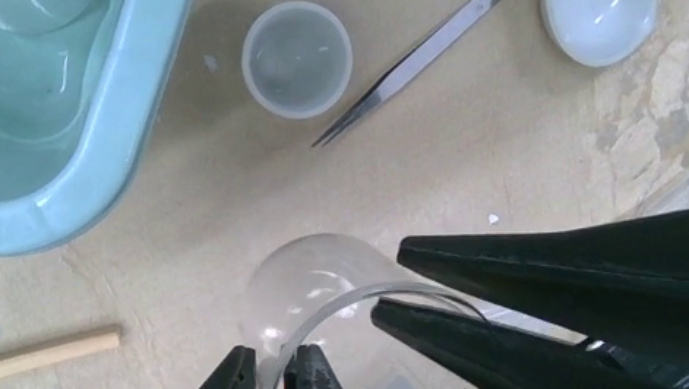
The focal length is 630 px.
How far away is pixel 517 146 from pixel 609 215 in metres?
0.07

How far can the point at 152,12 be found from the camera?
0.13 meters

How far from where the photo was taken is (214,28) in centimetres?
27.7

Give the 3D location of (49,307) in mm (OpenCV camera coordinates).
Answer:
(-130, 50, 267)

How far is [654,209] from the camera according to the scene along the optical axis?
0.37 metres

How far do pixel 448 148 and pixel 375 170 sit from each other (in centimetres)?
4.1

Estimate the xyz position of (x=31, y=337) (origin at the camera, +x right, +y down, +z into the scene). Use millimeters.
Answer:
(-139, 63, 266)

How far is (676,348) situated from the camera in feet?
0.36

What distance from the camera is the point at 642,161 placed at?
0.37 m

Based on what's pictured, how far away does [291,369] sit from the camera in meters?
0.13

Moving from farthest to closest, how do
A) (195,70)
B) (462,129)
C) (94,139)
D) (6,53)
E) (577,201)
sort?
(577,201), (462,129), (195,70), (6,53), (94,139)

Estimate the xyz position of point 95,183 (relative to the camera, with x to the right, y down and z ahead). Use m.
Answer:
(-0.053, -0.002, 0.132)

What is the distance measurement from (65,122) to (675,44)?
0.32 m

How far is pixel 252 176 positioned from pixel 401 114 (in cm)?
7.9

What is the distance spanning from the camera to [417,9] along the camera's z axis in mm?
308

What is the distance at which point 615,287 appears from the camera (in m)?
0.10

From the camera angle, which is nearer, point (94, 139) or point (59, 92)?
point (94, 139)

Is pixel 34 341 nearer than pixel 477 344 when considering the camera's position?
No

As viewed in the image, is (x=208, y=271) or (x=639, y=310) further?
(x=208, y=271)

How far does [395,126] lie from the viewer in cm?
31.2

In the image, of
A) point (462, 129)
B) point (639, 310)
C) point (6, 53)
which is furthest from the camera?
point (462, 129)

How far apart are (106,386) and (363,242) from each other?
14.1cm

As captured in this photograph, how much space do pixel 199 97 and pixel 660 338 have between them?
21.7cm
